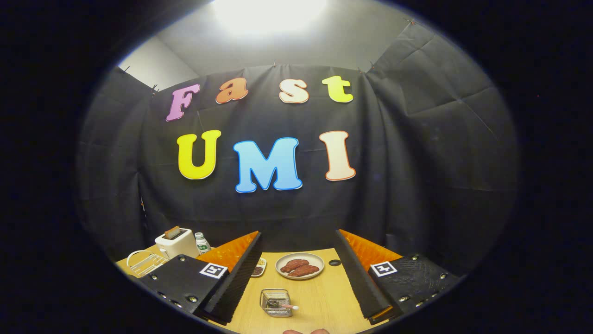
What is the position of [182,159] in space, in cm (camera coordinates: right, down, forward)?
(-68.4, -9.0, 67.6)

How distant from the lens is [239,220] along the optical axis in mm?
716

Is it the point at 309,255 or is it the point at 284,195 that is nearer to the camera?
the point at 309,255

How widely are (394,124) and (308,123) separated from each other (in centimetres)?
49.1

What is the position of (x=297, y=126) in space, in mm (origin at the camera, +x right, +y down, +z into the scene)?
(-18, -279, 768)

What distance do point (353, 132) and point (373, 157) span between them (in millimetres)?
194

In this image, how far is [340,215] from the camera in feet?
2.496

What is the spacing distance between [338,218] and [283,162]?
446 mm

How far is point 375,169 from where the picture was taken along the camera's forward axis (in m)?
0.750

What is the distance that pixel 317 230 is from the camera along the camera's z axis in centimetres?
75.1

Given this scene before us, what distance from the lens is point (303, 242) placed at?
74.3 cm

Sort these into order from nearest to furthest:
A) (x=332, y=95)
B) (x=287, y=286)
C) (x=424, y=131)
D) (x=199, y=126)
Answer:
(x=287, y=286) → (x=424, y=131) → (x=199, y=126) → (x=332, y=95)

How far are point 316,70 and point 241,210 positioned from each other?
1.108 meters

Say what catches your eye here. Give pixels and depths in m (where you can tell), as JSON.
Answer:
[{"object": "plate", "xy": [300, 265], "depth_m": 0.514}, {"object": "table", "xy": [319, 296]}, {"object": "spoon", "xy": [296, 307]}]

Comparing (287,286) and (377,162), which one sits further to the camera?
(377,162)

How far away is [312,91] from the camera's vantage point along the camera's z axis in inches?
31.09

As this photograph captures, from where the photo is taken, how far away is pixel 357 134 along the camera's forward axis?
2.559 feet

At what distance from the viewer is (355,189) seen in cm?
76.4
